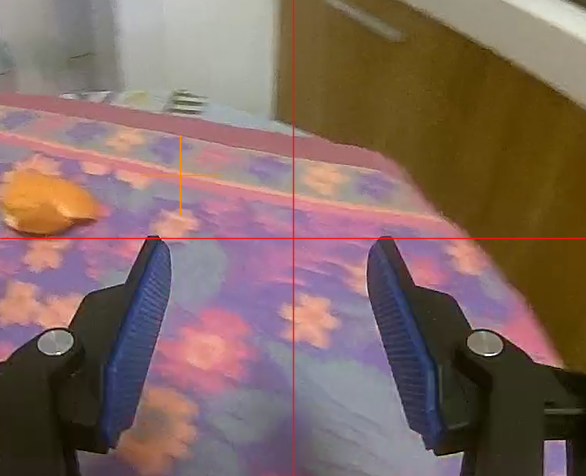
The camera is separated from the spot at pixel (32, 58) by 33.0in.
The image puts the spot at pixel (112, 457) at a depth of 7.5in.
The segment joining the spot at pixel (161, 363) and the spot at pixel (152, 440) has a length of 1.6in.
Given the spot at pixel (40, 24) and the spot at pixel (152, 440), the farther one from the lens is the spot at pixel (40, 24).
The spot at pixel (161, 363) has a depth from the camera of 9.0in.
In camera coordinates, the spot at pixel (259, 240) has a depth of 11.3in.
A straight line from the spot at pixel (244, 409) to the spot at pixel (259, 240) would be 4.3in long.
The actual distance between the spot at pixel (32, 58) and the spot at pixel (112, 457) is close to 35.9in.
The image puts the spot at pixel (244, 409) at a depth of 8.4in.
